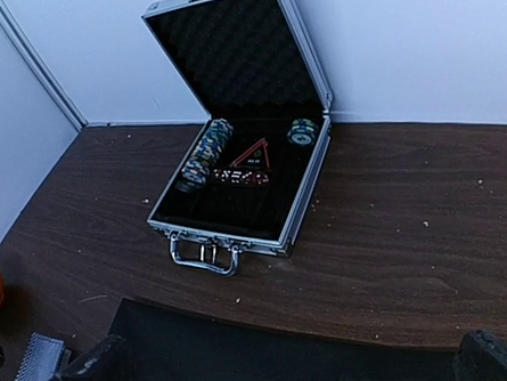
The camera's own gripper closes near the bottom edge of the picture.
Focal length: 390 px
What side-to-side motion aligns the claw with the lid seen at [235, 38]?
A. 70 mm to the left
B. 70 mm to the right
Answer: A
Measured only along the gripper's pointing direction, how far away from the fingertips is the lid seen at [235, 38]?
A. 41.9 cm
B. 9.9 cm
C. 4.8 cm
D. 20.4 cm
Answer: A
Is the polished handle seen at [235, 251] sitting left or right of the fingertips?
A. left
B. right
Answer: A
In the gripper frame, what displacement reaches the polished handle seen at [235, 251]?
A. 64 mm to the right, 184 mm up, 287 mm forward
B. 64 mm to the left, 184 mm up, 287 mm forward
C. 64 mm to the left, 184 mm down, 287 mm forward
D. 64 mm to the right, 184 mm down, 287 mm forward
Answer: C
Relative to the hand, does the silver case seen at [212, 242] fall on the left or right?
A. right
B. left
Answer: B
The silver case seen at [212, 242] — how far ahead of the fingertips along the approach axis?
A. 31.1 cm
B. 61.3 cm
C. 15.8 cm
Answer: A
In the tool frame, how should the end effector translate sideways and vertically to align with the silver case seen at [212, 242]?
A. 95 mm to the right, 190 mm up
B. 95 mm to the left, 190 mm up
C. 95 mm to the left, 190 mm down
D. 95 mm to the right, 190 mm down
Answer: C
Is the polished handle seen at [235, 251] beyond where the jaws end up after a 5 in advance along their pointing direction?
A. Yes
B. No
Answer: A
